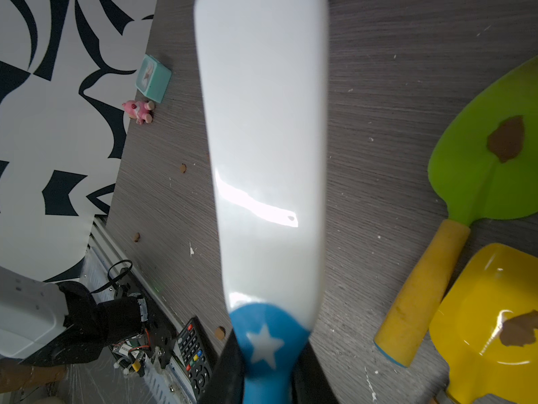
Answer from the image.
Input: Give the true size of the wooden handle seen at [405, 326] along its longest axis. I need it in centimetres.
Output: 10.0 cm
